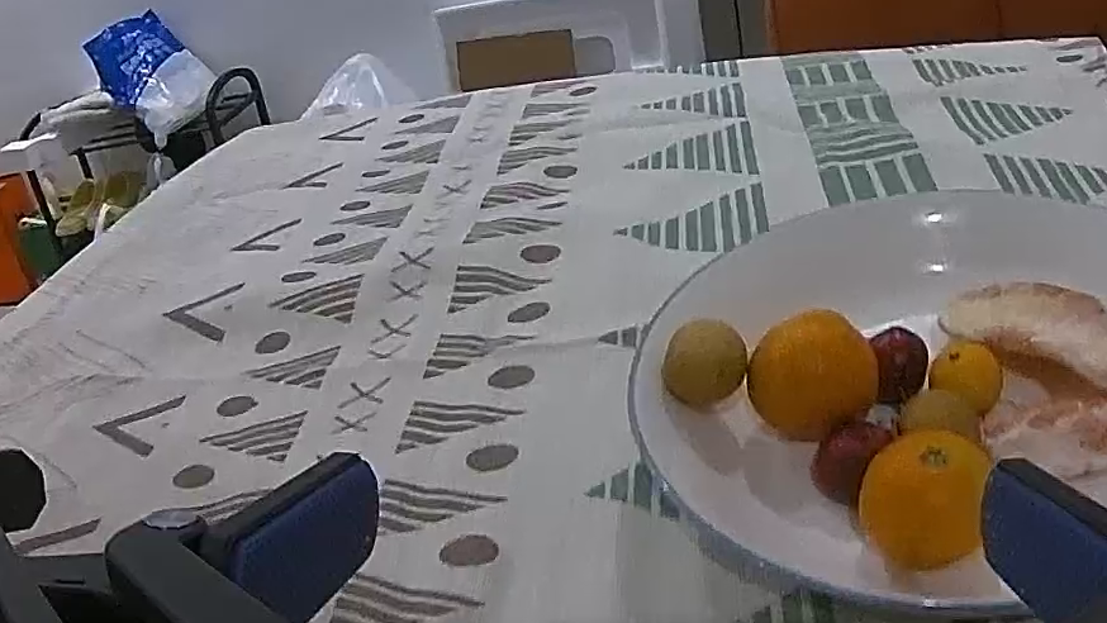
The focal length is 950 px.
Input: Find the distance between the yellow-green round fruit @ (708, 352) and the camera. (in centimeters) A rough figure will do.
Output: The yellow-green round fruit @ (708, 352) sits about 28cm away.
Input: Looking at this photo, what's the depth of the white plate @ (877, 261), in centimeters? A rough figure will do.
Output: Maybe 35cm.
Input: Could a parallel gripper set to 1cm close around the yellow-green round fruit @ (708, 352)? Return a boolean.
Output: false
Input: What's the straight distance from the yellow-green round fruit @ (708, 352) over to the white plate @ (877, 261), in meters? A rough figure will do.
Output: Best guess: 0.09m.
